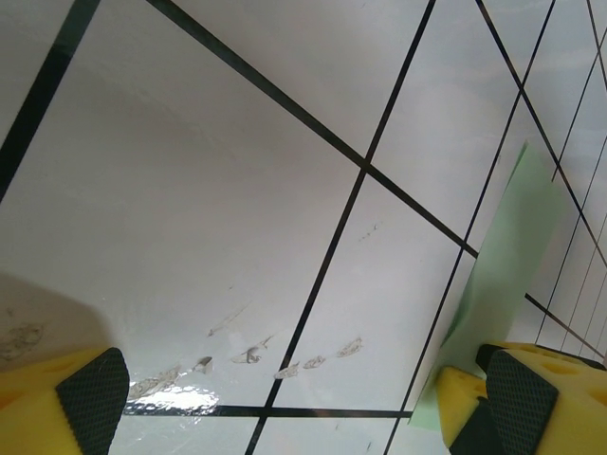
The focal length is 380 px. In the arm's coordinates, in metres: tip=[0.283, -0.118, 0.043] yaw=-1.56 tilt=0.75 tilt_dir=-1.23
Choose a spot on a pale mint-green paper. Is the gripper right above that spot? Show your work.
Pale mint-green paper: at (527, 213)
Spot straight below the gripper: (232, 317)
Error right in the image ≈ 0.238 m
Error up in the image ≈ 0.003 m
Image right, in the arm's axes = (cos(yaw), sin(yaw)) = (cos(-1.56), sin(-1.56)) = (0.011, -1.000)
Image up, in the arm's axes = (-sin(yaw), cos(yaw)) = (1.000, 0.011)
Move = error right × image right + error up × image up = 0.238 × (0.011, -1.000) + 0.003 × (1.000, 0.011) = (0.006, -0.238) m
Target = tip + move = (0.283, -0.118) + (0.006, -0.238) = (0.289, -0.356) m
Distance to move = √(0.006² + (-0.238)²) = 0.238 m
Lined up (within 0.02 m)? 0.238 ≥ 0.02, so no
